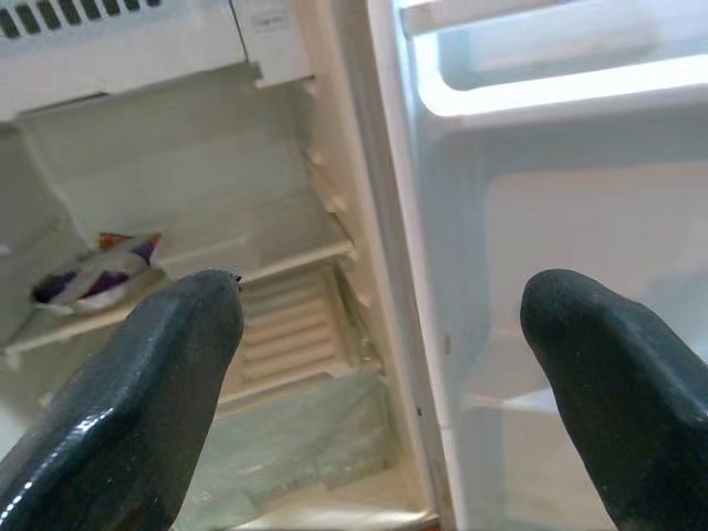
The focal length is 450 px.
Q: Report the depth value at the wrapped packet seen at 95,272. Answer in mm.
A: 510
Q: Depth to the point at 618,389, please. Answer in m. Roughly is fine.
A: 0.07
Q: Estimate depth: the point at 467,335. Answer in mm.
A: 327
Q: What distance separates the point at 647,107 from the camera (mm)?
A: 197
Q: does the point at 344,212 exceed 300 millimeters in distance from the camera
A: Yes
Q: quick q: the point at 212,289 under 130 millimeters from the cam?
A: Yes
